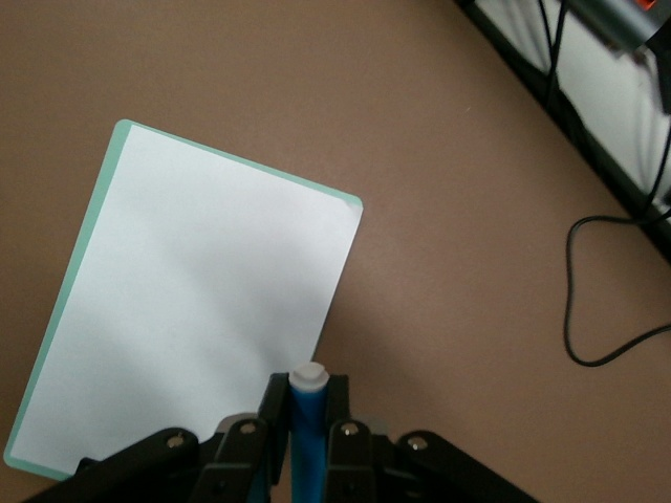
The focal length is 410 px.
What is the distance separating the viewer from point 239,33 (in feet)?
1.134

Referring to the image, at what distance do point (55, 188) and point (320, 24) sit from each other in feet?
0.874

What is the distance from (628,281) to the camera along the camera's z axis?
0.357 m

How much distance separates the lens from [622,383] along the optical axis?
0.357 metres

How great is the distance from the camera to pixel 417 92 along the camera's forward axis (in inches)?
13.81

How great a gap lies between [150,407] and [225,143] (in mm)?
234

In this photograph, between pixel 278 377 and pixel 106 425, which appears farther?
pixel 106 425

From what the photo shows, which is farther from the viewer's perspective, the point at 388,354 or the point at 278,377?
the point at 388,354

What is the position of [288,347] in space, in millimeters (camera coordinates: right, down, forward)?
(-42, 80, 346)

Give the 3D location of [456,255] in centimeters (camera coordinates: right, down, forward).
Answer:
(10.3, 0.2, 35.2)

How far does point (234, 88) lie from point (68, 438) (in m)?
0.329

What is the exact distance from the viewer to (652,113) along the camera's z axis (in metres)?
0.365

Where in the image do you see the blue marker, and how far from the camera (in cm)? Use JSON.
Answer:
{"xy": [306, 441], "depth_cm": 15.3}

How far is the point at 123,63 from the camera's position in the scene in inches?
13.49

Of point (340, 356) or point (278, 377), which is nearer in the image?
point (278, 377)

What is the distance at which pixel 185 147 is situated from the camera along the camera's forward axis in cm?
34.3

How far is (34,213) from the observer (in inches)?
13.42

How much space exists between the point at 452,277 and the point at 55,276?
0.340 meters
